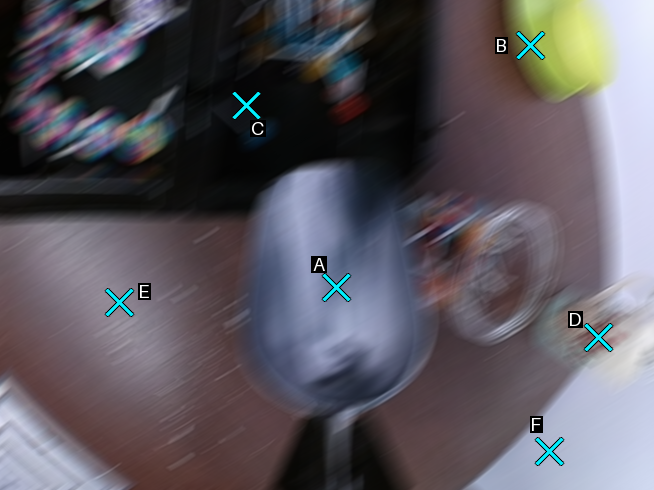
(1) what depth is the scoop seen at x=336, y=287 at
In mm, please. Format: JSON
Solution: {"answer_mm": 114}
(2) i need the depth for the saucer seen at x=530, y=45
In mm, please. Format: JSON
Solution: {"answer_mm": 283}
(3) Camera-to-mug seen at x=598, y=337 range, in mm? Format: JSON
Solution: {"answer_mm": 304}
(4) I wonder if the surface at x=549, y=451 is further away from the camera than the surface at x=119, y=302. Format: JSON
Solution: {"answer": true}
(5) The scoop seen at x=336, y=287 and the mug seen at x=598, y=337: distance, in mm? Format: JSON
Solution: {"answer_mm": 369}
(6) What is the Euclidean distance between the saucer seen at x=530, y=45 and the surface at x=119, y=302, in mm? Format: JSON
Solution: {"answer_mm": 436}
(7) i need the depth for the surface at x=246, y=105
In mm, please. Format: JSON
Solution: {"answer_mm": 199}
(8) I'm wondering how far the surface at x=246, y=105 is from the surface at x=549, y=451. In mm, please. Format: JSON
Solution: {"answer_mm": 667}
